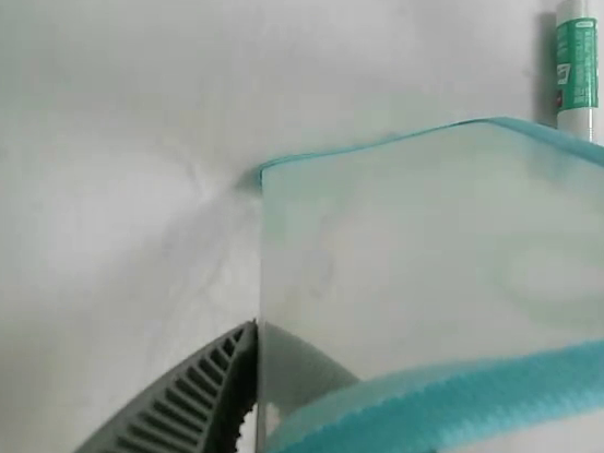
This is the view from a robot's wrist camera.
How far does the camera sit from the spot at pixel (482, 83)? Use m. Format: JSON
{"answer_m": 0.282}

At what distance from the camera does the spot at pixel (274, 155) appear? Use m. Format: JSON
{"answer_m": 0.272}

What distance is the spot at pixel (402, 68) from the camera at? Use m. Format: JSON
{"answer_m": 0.278}

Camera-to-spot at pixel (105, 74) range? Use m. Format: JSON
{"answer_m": 0.265}

